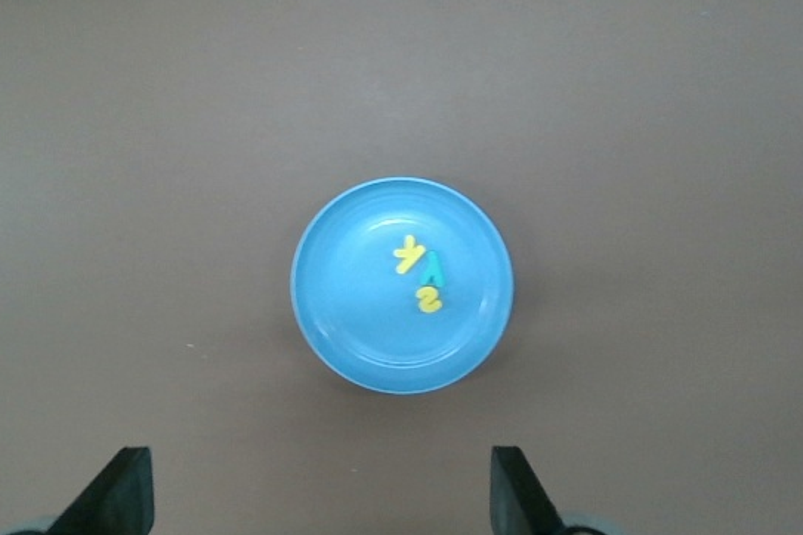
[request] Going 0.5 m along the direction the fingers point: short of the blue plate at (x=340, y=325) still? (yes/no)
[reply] No.
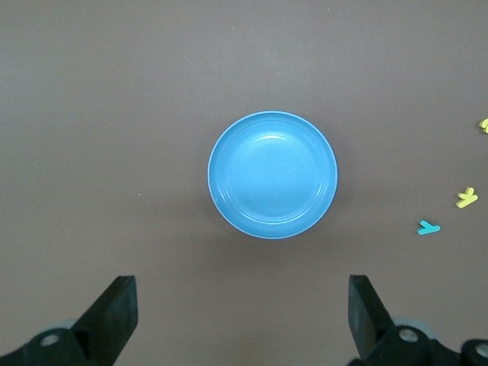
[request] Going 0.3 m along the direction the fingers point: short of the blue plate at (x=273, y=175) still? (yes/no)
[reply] Yes.
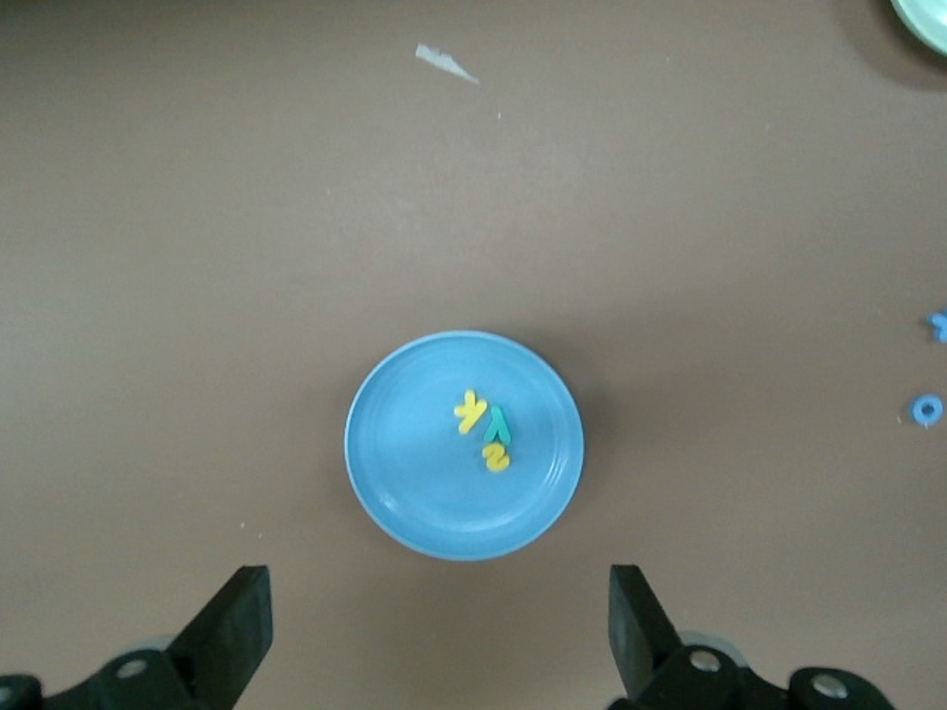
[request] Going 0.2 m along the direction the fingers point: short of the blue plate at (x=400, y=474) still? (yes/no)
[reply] Yes.
